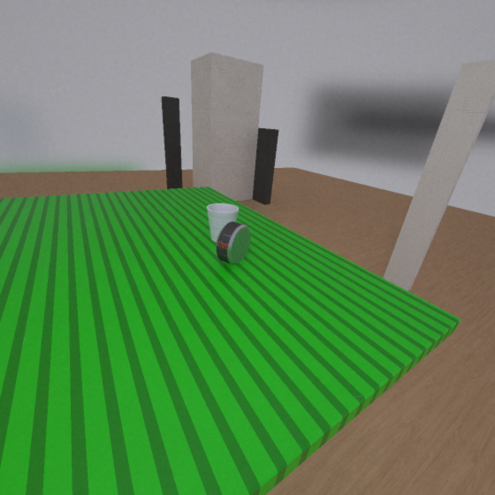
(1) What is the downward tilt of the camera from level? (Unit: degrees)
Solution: approximately 26°
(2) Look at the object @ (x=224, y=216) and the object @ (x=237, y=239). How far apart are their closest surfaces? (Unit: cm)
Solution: approximately 4.7cm
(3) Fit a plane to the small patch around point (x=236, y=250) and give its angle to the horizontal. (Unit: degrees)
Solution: approximately 90°
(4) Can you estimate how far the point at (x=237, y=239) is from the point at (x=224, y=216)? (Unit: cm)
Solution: approximately 10.6cm
